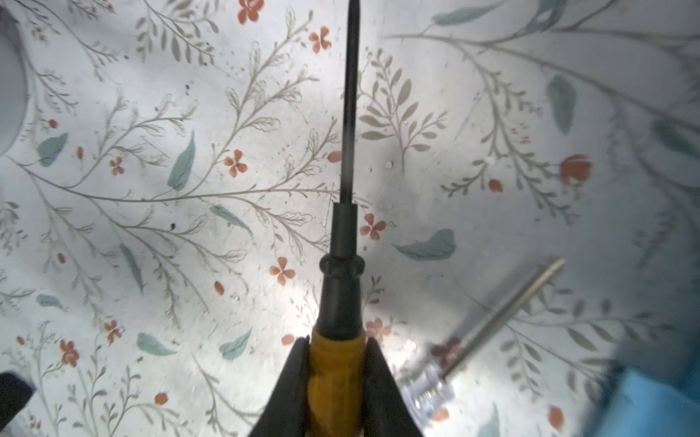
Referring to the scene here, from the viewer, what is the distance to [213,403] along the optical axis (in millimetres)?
150

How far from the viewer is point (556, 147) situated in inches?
4.10

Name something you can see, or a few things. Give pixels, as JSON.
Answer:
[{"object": "orange screwdriver", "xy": [341, 295]}, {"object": "clear screwdriver", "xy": [503, 314]}]

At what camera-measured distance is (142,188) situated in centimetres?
15.5

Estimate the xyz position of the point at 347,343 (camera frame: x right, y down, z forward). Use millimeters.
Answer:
(3, 40, 80)

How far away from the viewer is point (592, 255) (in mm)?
103

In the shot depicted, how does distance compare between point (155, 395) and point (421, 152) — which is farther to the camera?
point (155, 395)

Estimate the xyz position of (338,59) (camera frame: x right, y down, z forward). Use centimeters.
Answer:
(0.1, -7.2, 12.3)

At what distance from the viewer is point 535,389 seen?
11.0 centimetres

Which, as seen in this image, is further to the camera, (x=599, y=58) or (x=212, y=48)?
(x=212, y=48)

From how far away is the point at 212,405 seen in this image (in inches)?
5.90

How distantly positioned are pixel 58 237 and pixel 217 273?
5.17 inches

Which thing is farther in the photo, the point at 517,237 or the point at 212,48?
the point at 212,48

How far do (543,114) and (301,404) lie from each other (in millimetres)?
138

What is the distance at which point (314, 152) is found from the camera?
5.06 inches

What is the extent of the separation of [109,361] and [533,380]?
0.252m

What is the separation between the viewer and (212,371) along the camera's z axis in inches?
5.86

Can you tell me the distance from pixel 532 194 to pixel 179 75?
0.640 feet
